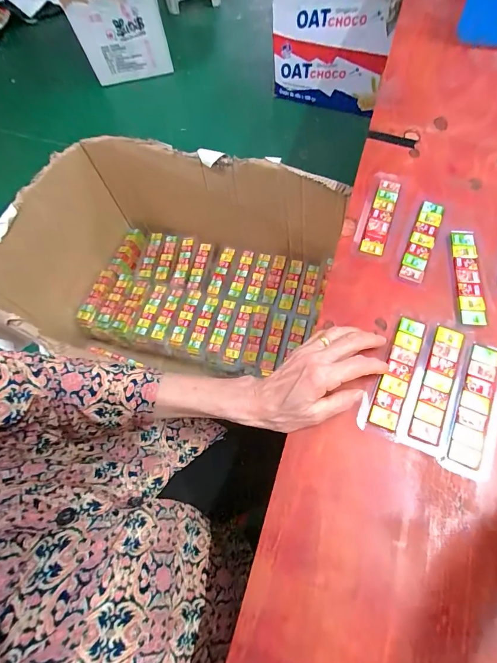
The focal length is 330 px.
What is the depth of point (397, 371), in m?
0.331
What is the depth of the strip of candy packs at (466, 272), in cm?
37.2
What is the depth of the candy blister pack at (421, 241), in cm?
39.2
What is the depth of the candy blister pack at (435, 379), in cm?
32.6
